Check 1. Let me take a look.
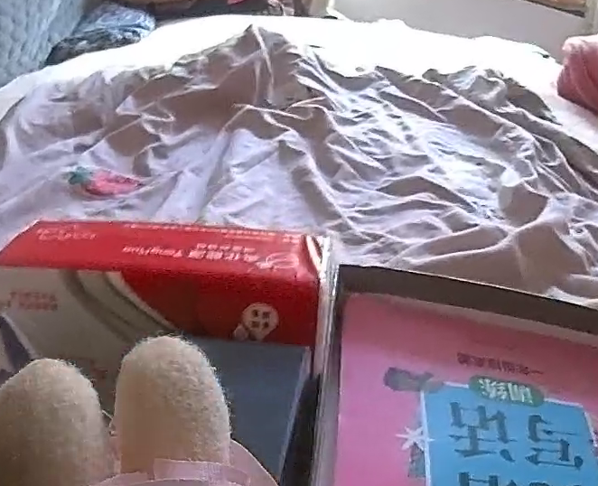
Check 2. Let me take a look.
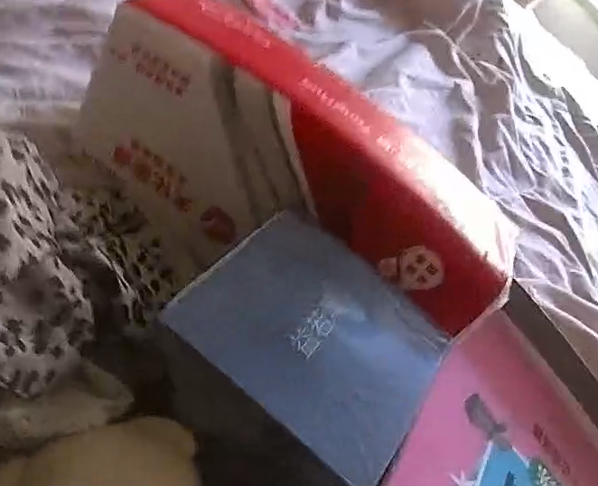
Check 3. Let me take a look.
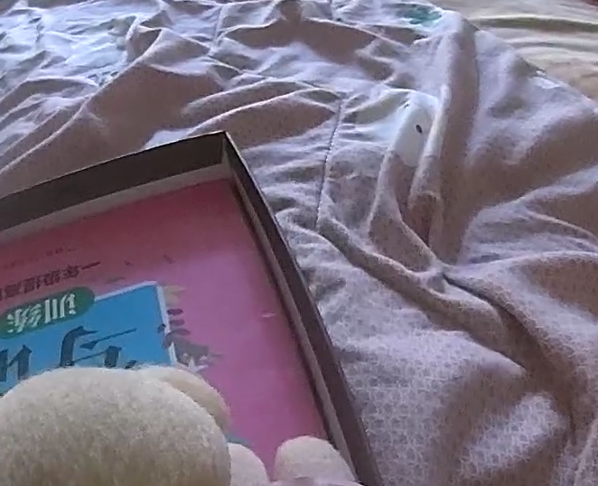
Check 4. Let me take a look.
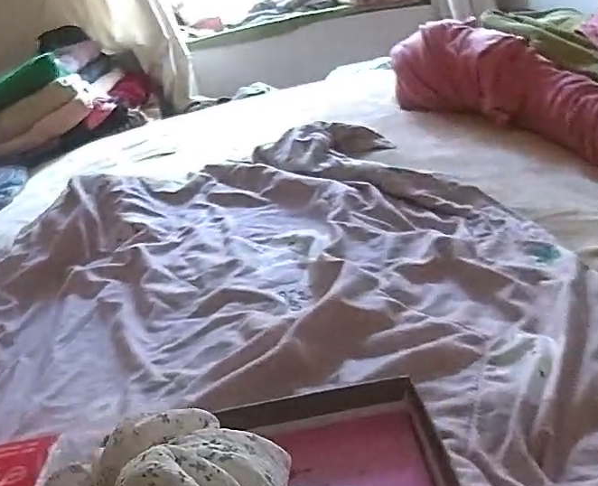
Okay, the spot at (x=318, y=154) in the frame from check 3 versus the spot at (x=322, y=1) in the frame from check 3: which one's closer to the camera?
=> the spot at (x=318, y=154) in the frame from check 3
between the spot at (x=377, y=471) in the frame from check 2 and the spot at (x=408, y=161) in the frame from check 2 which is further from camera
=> the spot at (x=408, y=161) in the frame from check 2
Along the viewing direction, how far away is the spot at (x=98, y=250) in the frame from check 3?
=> approximately 26.2cm
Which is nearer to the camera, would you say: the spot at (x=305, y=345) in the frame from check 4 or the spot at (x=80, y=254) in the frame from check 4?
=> the spot at (x=305, y=345) in the frame from check 4
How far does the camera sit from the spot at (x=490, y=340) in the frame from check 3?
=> approximately 20.6cm
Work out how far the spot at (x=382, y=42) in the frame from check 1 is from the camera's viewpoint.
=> approximately 139.2cm
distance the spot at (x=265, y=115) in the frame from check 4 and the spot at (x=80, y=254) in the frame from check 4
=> approximately 82.0cm
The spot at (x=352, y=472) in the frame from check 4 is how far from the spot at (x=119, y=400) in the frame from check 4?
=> approximately 23.7cm
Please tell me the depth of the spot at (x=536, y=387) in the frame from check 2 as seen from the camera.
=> approximately 29.2cm
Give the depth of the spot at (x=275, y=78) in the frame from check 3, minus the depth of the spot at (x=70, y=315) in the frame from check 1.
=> 12.3cm
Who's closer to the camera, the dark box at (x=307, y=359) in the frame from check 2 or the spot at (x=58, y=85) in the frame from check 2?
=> the dark box at (x=307, y=359) in the frame from check 2
